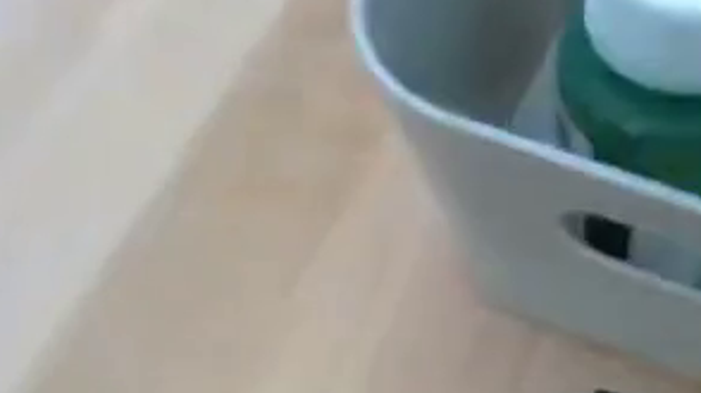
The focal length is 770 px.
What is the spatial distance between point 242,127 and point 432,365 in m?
0.083

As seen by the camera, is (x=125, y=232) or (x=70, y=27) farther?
(x=70, y=27)

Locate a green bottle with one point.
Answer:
[685, 36]

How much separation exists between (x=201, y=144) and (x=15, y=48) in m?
0.066

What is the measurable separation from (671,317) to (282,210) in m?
0.100

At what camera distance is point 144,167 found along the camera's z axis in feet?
0.697

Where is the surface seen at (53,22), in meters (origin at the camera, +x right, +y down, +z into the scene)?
(-0.081, -0.048, 0.245)

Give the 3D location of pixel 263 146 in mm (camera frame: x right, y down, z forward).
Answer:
(-21, -12, 209)

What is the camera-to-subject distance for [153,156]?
21.4cm

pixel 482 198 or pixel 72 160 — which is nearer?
pixel 482 198

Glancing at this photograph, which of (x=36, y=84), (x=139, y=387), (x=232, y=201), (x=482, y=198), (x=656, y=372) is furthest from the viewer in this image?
(x=36, y=84)

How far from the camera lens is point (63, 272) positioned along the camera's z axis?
0.201 metres

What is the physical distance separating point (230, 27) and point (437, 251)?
0.303 ft

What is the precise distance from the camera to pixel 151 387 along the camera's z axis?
0.596ft

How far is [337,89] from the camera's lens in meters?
0.214

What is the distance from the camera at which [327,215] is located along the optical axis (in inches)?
7.68

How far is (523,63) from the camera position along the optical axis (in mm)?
196

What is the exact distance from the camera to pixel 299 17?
22.9 centimetres
